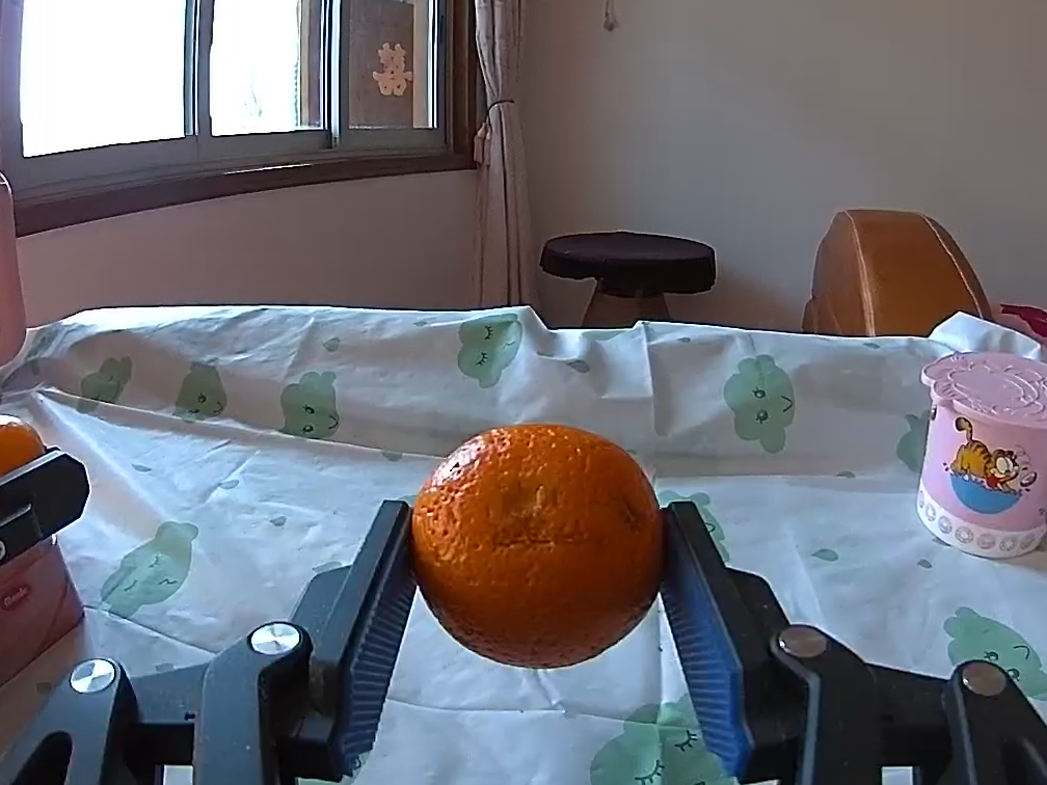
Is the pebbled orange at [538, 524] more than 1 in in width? yes
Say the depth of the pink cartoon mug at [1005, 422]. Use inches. 9.2 in
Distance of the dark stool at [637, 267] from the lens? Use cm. 196.2 cm
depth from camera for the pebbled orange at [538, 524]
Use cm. 9.8 cm
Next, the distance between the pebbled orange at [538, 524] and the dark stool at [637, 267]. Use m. 1.915 m
